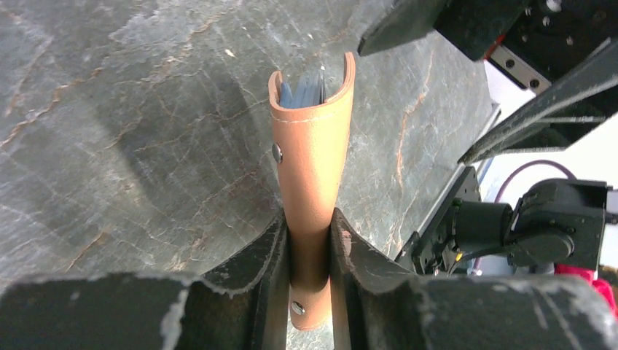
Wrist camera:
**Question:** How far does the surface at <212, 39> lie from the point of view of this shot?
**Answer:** 17.4 cm, roughly.

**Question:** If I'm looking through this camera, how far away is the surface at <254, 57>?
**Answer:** Maybe 19.5 cm.

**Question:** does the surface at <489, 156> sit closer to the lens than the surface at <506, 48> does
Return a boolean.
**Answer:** True

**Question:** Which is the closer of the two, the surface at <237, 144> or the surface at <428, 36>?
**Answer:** It looks like the surface at <237, 144> is nearer.

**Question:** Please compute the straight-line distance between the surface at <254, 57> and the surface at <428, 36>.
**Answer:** That's roughly 25.9 cm.

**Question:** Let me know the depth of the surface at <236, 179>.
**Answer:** Maybe 18.5 cm.

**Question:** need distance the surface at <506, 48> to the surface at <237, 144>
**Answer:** Roughly 18.2 cm in a straight line.

